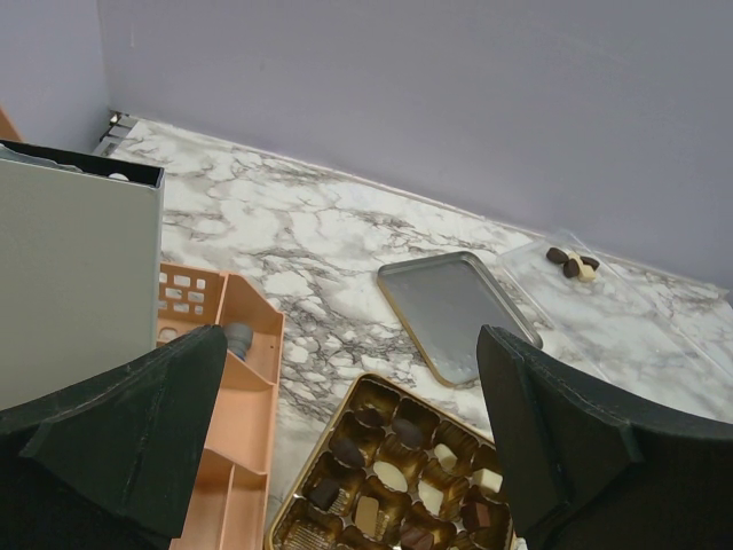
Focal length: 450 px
1. Can you tell how far the surface at (384,118) is from the camera? No need to be exact.
~27 inches
2. Compare the depth of the surface at (351,449) and the surface at (412,209); which is closer to the camera?
the surface at (351,449)
3. Along the viewing direction, how far away is the surface at (325,41)? No need to be exact.
~24 inches
4. How much distance separates the camera from the surface at (317,395)? No need to be exact.
~18 inches
5. The surface at (110,437) — depth? No need to be exact.
~3 inches
6. Camera distance of the surface at (695,425)? No need to be exact.
~3 inches
